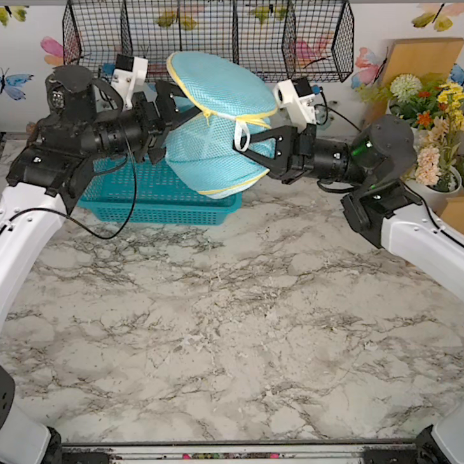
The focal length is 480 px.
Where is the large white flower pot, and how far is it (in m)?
(420, 95), 0.998 m
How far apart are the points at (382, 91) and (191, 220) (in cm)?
50.3
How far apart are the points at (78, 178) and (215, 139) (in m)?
0.200
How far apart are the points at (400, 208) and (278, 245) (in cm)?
43.8
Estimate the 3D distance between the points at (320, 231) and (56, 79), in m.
0.696
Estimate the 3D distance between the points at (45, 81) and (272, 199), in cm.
67.4
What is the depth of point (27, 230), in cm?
50.2
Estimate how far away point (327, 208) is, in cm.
109.6
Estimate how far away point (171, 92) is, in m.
0.625
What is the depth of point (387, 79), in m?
1.049
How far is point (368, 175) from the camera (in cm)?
62.4
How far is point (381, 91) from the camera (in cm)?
104.8
